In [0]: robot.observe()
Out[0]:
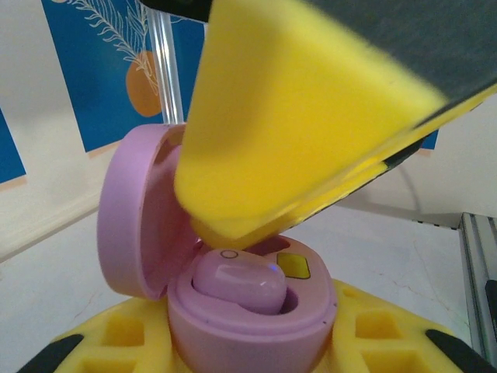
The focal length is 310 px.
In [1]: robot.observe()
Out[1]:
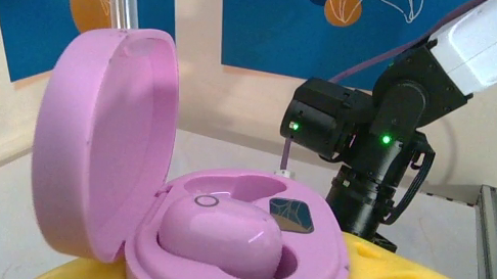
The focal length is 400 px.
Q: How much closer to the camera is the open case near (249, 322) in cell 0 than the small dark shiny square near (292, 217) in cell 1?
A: 0.024 meters
